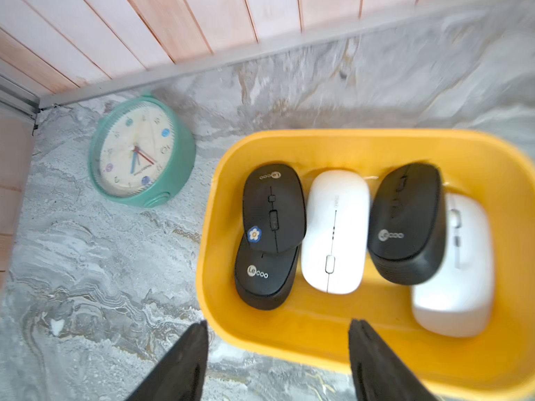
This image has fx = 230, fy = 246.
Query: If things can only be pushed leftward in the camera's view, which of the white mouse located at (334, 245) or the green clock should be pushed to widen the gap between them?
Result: The green clock
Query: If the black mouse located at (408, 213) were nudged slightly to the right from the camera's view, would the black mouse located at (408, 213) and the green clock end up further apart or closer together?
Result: Further apart
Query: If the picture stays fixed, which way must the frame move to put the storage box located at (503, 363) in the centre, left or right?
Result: Right
